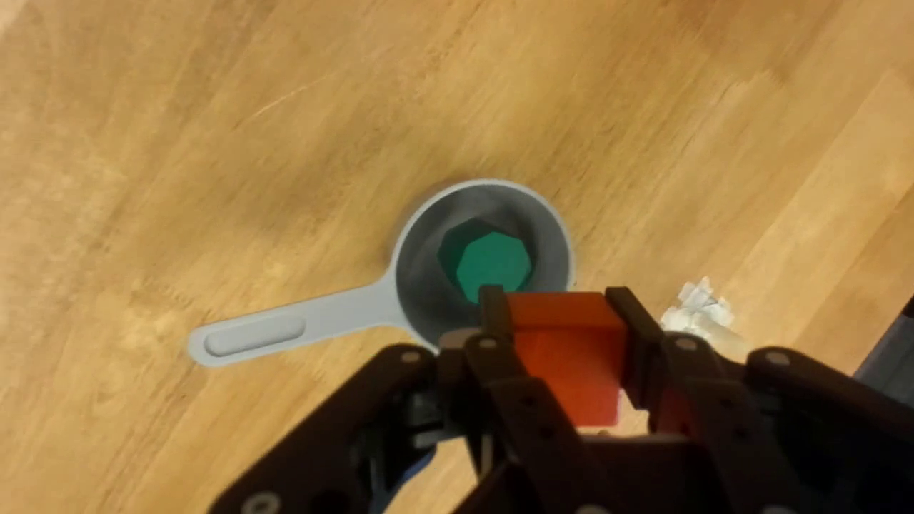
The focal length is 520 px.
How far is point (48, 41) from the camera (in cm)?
22.5
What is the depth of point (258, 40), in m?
0.244
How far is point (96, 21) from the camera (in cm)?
22.7
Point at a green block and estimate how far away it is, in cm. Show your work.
Position in the image: (483, 258)
Edge pixels: (448, 278), (522, 241)
Span in the image = √((522 - 448)² + (278 - 241)²) = 83 px
Physical span ≈ 4.0 cm
Distance from the camera = focal length × physical span / span in the image = 520 × 4.0 / 83 = 25.1 cm
